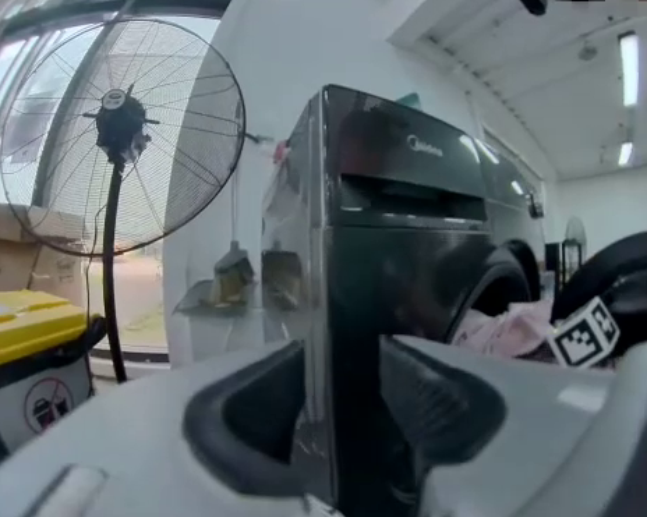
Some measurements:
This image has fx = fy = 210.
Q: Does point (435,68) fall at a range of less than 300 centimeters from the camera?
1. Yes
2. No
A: 1
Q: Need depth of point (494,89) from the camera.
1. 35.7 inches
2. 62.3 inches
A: 2
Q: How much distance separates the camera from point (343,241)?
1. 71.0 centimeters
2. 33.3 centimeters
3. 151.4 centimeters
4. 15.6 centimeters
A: 4
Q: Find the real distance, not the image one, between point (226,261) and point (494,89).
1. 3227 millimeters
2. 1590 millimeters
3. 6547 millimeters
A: 1
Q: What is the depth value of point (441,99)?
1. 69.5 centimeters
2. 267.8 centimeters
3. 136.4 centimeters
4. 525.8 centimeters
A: 3
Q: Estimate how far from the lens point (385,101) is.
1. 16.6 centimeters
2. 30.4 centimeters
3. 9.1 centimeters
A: 1
